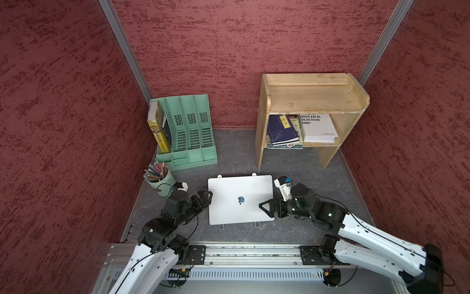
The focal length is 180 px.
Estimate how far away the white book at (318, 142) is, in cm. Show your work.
Edges: (303, 142), (334, 142)
Physical size ≈ 15.3 cm
Size in the image = 334 - 303 = 31 px
Distance from the camera = focal length × physical size / size in the image = 180 × 15.3 / 31 = 88.8 cm
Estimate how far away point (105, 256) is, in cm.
74.5
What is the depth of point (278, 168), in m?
1.038
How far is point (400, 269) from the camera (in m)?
0.484
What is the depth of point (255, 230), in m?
0.826
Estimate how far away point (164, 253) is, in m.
0.624
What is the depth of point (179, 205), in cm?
55.5
